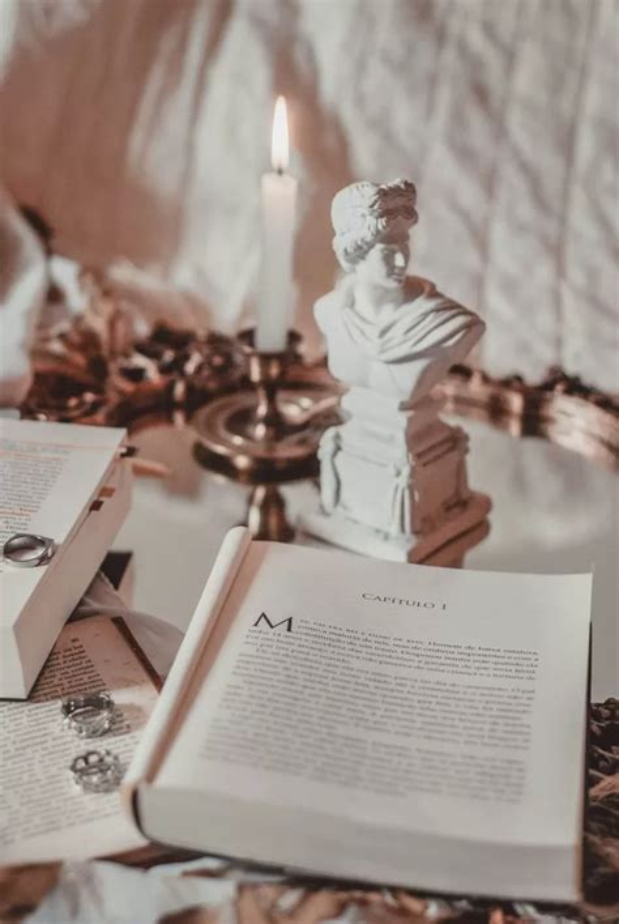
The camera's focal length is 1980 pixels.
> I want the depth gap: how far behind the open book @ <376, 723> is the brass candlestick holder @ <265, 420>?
The brass candlestick holder @ <265, 420> is 26.0 cm farther back.
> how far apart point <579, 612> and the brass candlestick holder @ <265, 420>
~25.8 cm
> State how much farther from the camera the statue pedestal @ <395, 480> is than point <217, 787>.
By about 17.4 cm.
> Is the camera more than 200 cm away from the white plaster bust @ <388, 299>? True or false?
False.
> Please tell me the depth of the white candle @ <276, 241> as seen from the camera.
97.6 cm.
